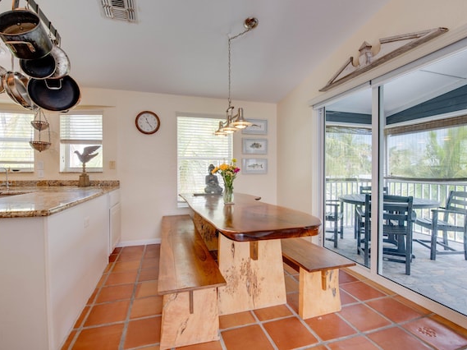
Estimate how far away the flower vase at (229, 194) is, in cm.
221.9
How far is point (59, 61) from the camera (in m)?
1.646
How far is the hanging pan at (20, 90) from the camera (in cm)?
184.0
